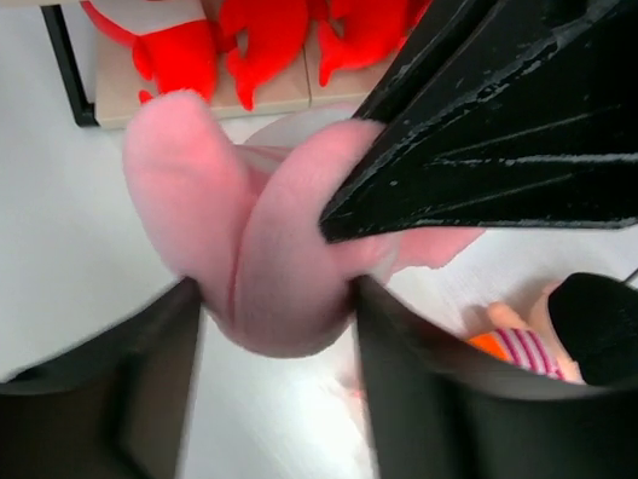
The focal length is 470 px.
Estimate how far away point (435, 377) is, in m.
0.070
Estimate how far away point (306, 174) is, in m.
0.125
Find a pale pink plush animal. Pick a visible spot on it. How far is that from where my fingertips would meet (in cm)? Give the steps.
Where the fingertips would meet: at (276, 286), depth ~ 14.9 cm
Pale pink plush animal: at (227, 212), depth ~ 13.7 cm
Ahead = object depth - fingertip depth = 13.7 - 14.9 = -1.2 cm
Right of the fingertips ~ -1.4 cm
Down from the fingertips ~ -2.3 cm
Straight-line distance = sqrt(ahead**2 + right**2 + down**2) = sqrt((-1.2)**2 + (-1.4)**2 + (-2.3)**2) = 2.9 cm
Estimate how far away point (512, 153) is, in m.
0.108
